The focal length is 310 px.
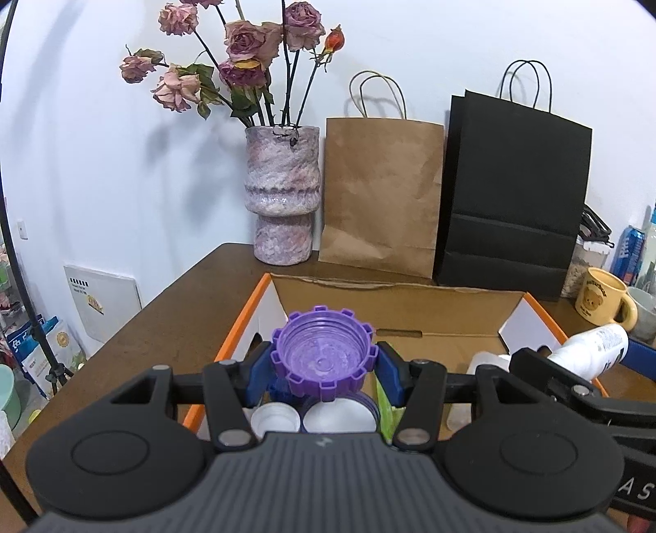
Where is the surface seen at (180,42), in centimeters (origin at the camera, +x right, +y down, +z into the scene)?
(-33.0, -52.4, 48.9)

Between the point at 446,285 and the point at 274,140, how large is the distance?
1.221ft

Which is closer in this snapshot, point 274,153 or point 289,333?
point 289,333

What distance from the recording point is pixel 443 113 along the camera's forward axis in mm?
484

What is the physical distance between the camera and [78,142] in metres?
0.635

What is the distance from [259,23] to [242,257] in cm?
49.2

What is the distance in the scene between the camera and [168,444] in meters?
0.052

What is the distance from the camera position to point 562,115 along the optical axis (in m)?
0.420

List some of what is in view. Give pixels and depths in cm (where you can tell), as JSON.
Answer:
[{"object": "yellow bear mug", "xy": [602, 299]}, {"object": "black paper bag", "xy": [512, 197], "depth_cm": 42.1}, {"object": "green bottle", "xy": [385, 410]}, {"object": "open cardboard box", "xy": [402, 304], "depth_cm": 36.2}, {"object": "brown paper bag", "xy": [381, 197], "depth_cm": 50.9}, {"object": "purple ridged lid", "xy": [322, 354], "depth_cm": 15.4}]

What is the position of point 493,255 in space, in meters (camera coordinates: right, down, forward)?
(0.283, -0.031, 0.462)

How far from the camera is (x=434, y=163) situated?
0.475m

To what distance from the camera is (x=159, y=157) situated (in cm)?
62.2

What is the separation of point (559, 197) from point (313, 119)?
47.1 cm

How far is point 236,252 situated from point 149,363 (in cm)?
33.3

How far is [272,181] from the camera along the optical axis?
46.8 centimetres

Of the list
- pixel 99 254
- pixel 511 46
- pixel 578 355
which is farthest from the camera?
pixel 99 254

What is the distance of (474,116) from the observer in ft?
1.273

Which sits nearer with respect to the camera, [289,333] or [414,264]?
[289,333]
